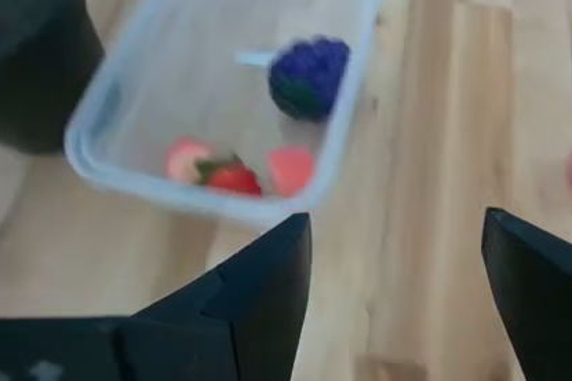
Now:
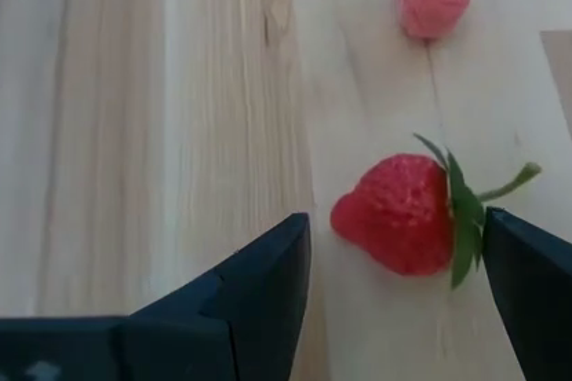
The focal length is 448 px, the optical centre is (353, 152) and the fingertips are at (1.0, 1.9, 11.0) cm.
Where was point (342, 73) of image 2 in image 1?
[535, 199]
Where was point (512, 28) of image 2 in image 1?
out of view
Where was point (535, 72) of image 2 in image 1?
out of view
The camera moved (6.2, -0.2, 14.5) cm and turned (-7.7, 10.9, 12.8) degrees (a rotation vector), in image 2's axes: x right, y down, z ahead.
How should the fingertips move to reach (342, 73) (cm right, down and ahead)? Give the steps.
Match in image 1: (535, 199)
Lens distortion: small
With the camera's turn undone = (535, 199) rotated by (7.7, -10.9, -12.8) degrees = (441, 108)
Parallax in x = 441 − 342 = 99 px
Pixels from centre = 441 − 353 = 88 px
Depth = (focal length × move right − pixels from centre × move ahead) ÷ parallax = (448 × 6.2 − 88 × 14.5) ÷ 99 = (2777.6 − 1276) ÷ 99 = 1501.6 ÷ 99 = 15.2 cm
Right of the camera = (x − centre x) × depth ÷ focal length = (342 − 353) × 15.2 ÷ 448 = -0.4 cm
Down from the camera = (y − centre y) × depth ÷ focal length = (73 − 152) × 15.2 ÷ 448 = -2.7 cm
Offset = (right, down, depth) − fingertips = (-0.4, -2.7, 15.2) − (1.0, 1.9, 11.0) = (-1.4, -4.6, 4.2) cm
Is that point where the fingertips would close? no
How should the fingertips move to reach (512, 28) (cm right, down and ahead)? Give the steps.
Match in image 1: out of view, so can't triangulate
Depth by eye ≈ 16.1 cm
Right of the camera = (x − centre x) × depth ÷ focal length = (512 − 353) × 16.1 ÷ 448 = 5.7 cm
Down from the camera = (y − centre y) × depth ÷ focal length = (28 − 152) × 16.1 ÷ 448 = -4.5 cm
Offset = (right, down, depth) − fingertips = (5.7, -4.5, 16.1) − (1.0, 1.9, 11.0) = (4.7, -6.4, 5.1) cm
Is that point where the fingertips would close? no
